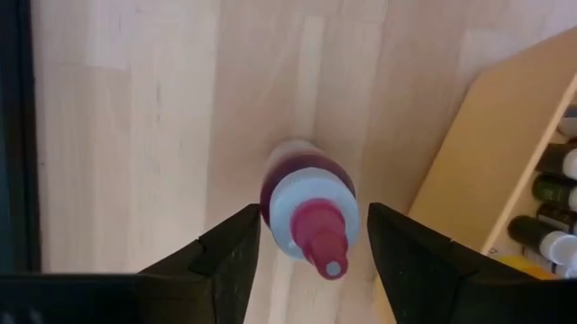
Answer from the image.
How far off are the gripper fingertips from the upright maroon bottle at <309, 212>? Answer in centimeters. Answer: 3.4 centimeters
